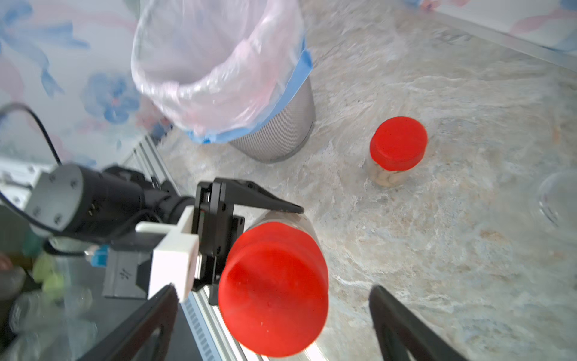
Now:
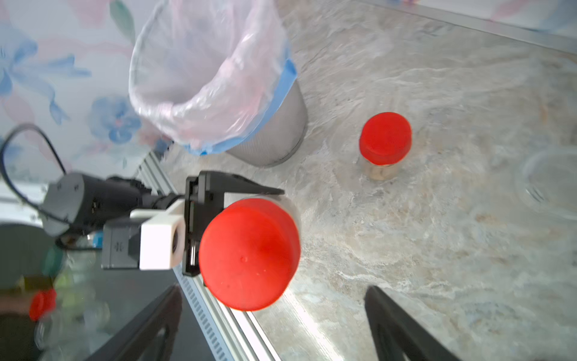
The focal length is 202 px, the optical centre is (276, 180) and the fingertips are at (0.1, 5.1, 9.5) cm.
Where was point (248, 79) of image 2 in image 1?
[264, 66]
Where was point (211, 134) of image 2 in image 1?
[217, 121]
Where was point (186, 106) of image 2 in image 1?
[194, 88]
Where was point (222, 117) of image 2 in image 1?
[231, 104]
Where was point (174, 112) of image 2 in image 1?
[180, 93]
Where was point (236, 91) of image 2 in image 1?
[250, 77]
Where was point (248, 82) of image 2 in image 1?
[263, 69]
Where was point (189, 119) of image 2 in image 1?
[196, 102]
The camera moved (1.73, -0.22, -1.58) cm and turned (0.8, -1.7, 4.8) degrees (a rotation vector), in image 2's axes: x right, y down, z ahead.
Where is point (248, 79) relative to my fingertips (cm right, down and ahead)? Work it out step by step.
Same point in image 1: (264, 66)
Lens distortion: small
With the camera's turn undone = (264, 66) rotated by (-0.8, 1.7, -4.8) degrees = (261, 71)
Shift in x = 261 - 248 = 13 px
Pixels from centre = 261 - 276 = -15 px
Depth = (focal length · move right - pixels from centre · move ahead) / shift = (202 · 1.73 - (-15) · (-1.58)) / 13 = (349.46 - 23.7) / 13 = 325.76 / 13 = 25.1 cm
Right of the camera ≈ -3.3 cm
Down from the camera ≈ -11.7 cm
From the fingertips = (right, down, depth) - fingertips = (-3.3, -11.7, 25.1) - (0.1, 5.1, 9.5) = (-3.4, -16.8, 15.6) cm
Would the fingertips close on that exact spot? no
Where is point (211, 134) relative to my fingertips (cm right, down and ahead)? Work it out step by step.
Same point in image 1: (217, 121)
Lens distortion: small
With the camera's turn undone = (217, 121) rotated by (-0.8, 1.7, -4.8) degrees = (219, 129)
Shift in x = 219 - 211 = 8 px, too small to triangulate
Depth ≈ 30.5 cm
Right of the camera ≈ -9.7 cm
Down from the camera ≈ -6.5 cm
From the fingertips = (right, down, depth) - fingertips = (-9.7, -6.5, 30.5) - (0.1, 5.1, 9.5) = (-9.8, -11.6, 21.0) cm
Would the fingertips close on that exact spot? no
